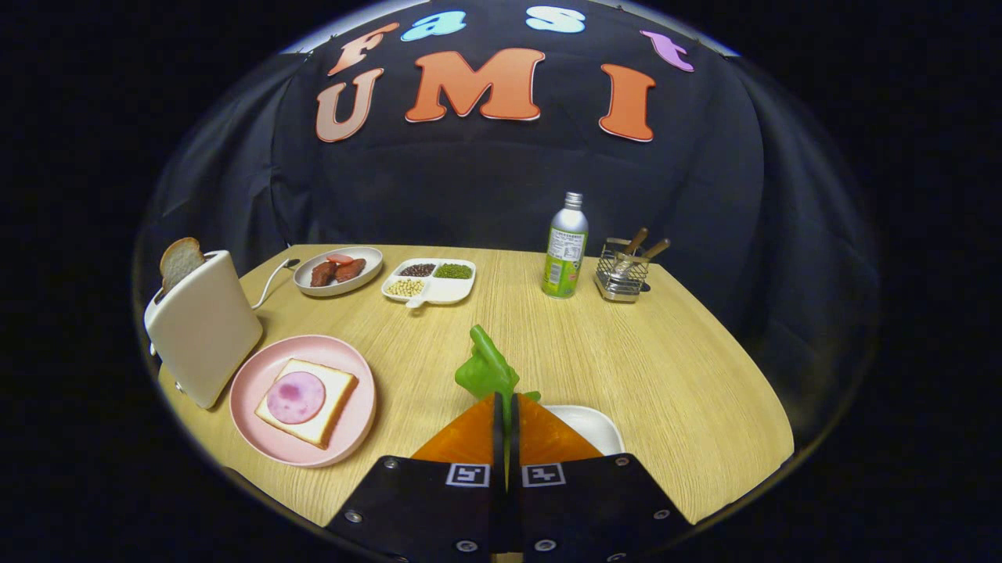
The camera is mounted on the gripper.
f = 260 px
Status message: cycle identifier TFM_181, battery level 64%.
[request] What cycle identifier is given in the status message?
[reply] The cycle identifier given is TFM_181.
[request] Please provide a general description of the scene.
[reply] A wooden table stands before a dark curtain decorated with large colourful letters. Various food items, dishes, a toaster and a bottle are arranged on the table. In the foreground, a gripper with orange fingers is positioned near a green, leafy-looking item.
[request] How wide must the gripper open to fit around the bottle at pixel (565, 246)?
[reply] 0.065 m
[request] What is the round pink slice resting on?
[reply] A slice of bread
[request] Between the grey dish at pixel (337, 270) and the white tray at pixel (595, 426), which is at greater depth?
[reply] the grey dish
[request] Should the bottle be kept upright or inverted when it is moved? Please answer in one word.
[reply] Upright
